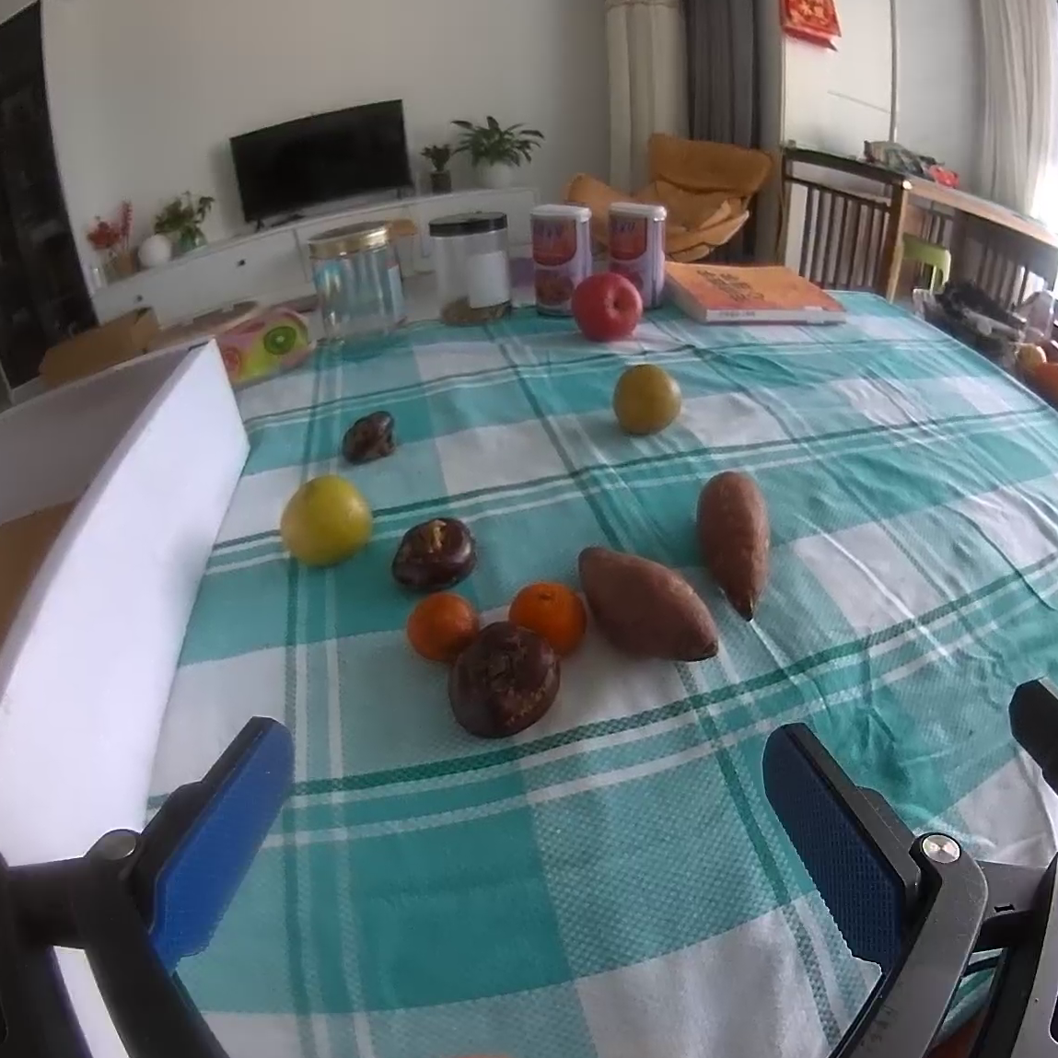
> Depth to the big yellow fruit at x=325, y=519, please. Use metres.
0.29 metres.
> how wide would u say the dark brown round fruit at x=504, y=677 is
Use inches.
I'd estimate 2 inches.
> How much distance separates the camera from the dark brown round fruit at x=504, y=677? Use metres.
Maybe 0.22 metres.
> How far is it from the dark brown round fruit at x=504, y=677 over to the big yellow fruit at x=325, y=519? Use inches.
About 5 inches, straight-line.
